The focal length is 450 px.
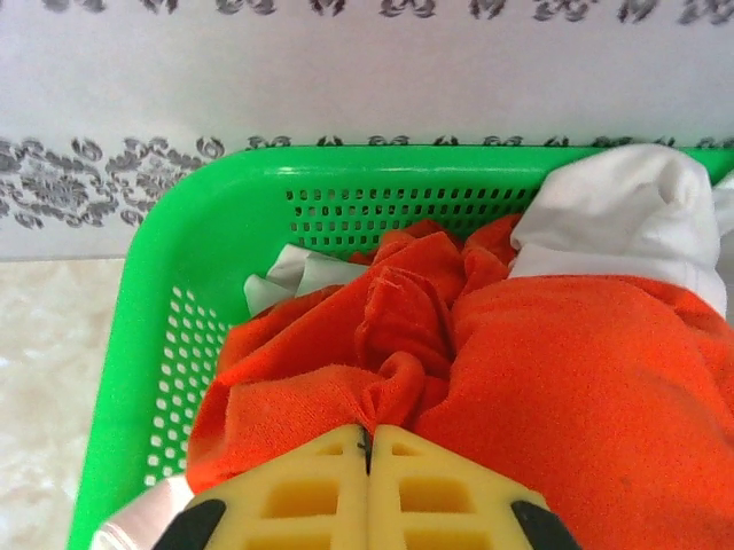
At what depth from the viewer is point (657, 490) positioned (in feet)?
0.344

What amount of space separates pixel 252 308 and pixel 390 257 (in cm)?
11.6

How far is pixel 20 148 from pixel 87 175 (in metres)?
0.030

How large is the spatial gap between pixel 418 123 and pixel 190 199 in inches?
4.51

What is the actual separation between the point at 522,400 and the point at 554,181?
14.5 cm

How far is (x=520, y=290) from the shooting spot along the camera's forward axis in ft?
0.484

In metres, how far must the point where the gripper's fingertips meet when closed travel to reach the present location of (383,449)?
0.015

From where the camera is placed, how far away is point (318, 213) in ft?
0.805

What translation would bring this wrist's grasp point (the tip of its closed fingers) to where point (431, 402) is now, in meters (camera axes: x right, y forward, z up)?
(0.017, 0.029, 0.002)

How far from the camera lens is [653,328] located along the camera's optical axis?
4.99 inches

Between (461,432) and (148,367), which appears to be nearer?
(461,432)

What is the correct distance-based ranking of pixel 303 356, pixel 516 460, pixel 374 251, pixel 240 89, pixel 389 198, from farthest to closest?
1. pixel 374 251
2. pixel 389 198
3. pixel 240 89
4. pixel 303 356
5. pixel 516 460

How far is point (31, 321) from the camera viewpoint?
0.914 ft

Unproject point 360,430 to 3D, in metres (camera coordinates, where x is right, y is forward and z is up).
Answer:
(-0.001, 0.089, -0.030)

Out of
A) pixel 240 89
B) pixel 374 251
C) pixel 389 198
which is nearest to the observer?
pixel 240 89

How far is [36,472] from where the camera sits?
0.242 metres

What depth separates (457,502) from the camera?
0.229ft

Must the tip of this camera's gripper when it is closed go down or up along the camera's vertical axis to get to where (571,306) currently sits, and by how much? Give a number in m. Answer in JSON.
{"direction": "up", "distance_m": 0.027}

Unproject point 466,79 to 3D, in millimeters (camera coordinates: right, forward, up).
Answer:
(43, 196, 88)

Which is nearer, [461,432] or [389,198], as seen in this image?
[461,432]

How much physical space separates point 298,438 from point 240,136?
6.26 inches

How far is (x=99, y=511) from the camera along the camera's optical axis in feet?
0.497

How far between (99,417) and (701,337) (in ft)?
0.677

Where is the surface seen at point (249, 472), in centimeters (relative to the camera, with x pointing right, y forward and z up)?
(-1.9, 7.2, -3.1)

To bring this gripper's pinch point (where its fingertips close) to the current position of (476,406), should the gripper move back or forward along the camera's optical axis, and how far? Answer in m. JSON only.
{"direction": "forward", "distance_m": 0.024}

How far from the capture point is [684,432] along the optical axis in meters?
0.113

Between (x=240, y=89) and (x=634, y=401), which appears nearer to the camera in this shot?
(x=634, y=401)
